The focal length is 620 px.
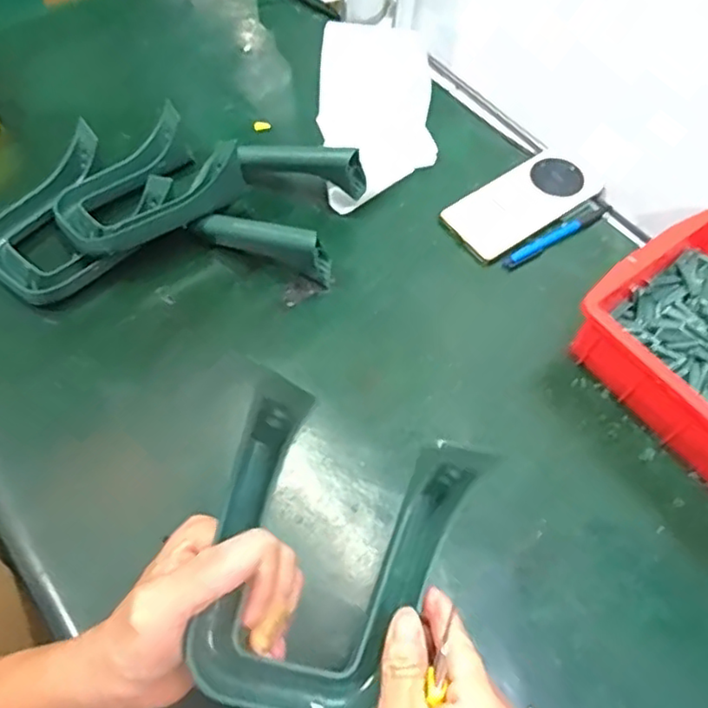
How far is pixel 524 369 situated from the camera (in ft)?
1.80

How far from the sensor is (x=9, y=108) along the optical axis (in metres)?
0.68

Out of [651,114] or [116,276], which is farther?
[651,114]

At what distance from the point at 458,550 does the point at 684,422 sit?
0.20 metres

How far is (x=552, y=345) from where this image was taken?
560mm

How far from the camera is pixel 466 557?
46.8cm

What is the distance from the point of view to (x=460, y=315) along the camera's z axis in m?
0.58

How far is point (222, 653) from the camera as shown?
31.9 centimetres

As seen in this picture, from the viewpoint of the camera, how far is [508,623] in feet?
1.46

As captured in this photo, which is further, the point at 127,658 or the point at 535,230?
the point at 535,230

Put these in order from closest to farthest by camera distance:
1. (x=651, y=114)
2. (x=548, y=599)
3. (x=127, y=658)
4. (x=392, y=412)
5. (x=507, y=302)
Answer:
(x=127, y=658), (x=548, y=599), (x=392, y=412), (x=507, y=302), (x=651, y=114)

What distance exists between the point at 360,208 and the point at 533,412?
0.27 metres

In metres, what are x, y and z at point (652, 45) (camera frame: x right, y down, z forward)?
(0.320, -0.330, 0.665)

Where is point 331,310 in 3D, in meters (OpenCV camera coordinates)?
(-0.021, -0.040, 0.572)

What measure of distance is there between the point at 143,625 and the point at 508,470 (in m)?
0.32

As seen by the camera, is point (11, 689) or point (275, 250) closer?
point (11, 689)

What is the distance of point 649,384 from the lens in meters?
0.50

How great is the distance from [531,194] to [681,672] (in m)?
0.44

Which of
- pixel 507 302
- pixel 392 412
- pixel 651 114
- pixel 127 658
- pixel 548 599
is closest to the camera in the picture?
pixel 127 658

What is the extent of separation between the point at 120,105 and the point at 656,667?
2.396 feet

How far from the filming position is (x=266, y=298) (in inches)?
22.63

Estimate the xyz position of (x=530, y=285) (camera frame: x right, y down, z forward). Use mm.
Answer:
(169, -65, 592)

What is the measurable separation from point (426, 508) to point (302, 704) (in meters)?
0.12
